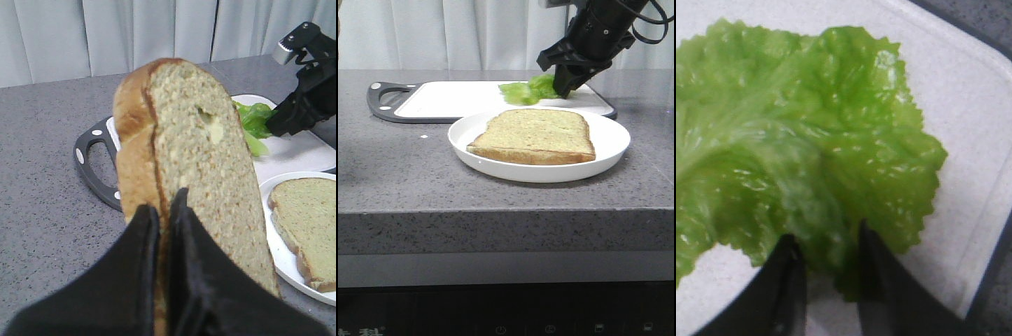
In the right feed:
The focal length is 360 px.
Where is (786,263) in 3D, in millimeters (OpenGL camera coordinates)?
(-15, -24, -92)

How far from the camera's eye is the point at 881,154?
0.129 m

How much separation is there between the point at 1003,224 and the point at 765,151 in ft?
0.329

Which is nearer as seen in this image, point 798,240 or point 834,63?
point 798,240

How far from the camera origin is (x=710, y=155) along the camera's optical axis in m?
0.119

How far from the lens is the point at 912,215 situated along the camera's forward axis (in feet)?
0.422

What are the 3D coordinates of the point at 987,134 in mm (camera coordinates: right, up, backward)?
(62, 15, -163)

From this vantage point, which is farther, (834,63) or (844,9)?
(844,9)

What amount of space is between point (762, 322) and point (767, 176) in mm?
58

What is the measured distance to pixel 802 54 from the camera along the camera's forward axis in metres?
0.142

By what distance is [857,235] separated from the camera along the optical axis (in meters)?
0.116

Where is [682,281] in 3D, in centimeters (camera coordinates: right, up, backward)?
(-5.7, -4.0, -12.6)

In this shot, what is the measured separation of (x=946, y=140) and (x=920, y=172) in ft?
0.119

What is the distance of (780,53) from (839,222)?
0.075m

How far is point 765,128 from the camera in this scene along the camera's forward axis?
12.3 cm

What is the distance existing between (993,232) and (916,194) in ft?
0.141

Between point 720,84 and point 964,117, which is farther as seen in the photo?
point 964,117

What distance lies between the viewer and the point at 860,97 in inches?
5.59

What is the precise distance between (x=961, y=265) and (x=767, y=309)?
9.4 centimetres

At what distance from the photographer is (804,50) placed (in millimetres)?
143

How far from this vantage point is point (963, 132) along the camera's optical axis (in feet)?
0.530

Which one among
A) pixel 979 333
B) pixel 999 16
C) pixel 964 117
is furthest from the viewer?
pixel 999 16

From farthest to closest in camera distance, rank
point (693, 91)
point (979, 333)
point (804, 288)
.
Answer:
point (693, 91) > point (804, 288) > point (979, 333)
